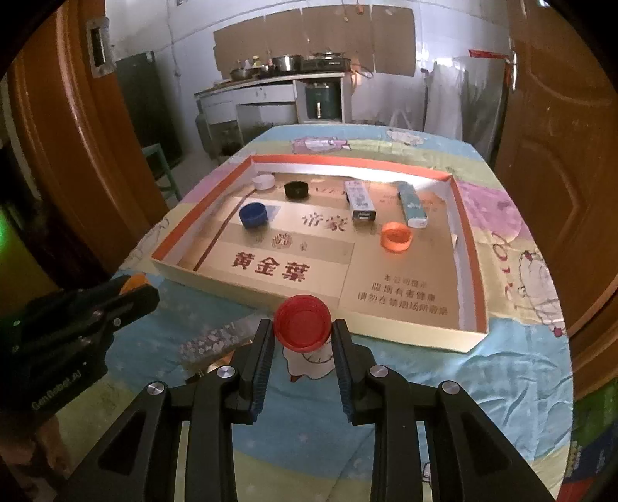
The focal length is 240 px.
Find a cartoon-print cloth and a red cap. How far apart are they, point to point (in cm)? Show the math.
Cartoon-print cloth: at (301, 452), depth ≈ 11.6 cm
Red cap: at (303, 317), depth ≈ 11.8 cm
Difference in the image plane ≈ 9.1 cm
Depth difference = 11.8 − 11.6 = 0.2 cm
Straight-line distance = √(difference in the image plane² + depth difference²) = √(9.1² + 0.2²) = 9.1 cm
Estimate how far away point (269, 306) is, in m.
0.179
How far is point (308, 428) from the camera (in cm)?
12.7
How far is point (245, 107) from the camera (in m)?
1.574
